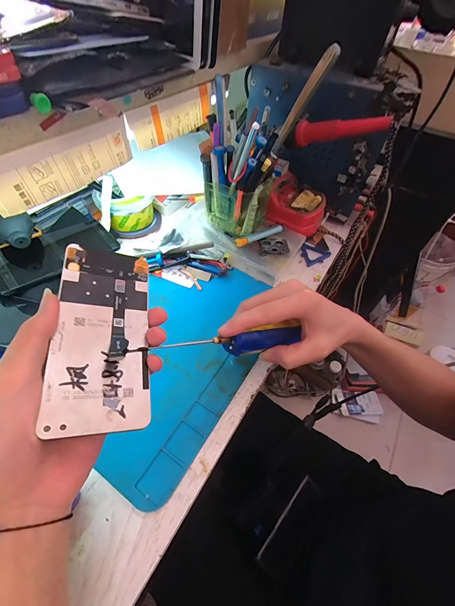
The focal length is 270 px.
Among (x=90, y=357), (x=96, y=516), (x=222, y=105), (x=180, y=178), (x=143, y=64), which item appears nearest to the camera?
(x=90, y=357)

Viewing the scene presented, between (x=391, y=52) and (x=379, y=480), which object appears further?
(x=379, y=480)

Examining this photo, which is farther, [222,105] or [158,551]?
[222,105]

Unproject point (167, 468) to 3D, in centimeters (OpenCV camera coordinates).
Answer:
(-5.6, 15.3, 24.8)

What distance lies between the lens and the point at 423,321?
1.627 m

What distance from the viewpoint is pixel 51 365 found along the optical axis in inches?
7.17

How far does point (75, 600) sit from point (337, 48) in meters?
0.523

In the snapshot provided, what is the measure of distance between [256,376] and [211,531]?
26.0 centimetres

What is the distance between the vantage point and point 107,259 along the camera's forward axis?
0.795ft

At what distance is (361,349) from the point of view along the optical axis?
1.132ft

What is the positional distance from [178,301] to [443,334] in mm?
1856

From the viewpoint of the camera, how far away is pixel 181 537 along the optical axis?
14.94 inches

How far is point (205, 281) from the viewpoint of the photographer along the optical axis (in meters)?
0.396

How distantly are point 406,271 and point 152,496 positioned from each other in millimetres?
959

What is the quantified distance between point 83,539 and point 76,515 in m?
0.018

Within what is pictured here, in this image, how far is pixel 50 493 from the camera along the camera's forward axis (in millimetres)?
166

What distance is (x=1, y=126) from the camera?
0.208m

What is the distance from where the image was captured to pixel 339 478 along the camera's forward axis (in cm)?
42.8

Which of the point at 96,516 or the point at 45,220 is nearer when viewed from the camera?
the point at 96,516

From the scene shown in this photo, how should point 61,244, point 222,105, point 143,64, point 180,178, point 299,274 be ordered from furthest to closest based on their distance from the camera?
point 180,178 > point 299,274 > point 61,244 > point 222,105 > point 143,64

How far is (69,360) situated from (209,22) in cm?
36.9

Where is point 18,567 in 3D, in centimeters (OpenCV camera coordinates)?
(-11.5, 14.5, 14.7)

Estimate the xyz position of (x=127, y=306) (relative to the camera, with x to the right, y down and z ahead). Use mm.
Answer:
(-87, 3, 231)
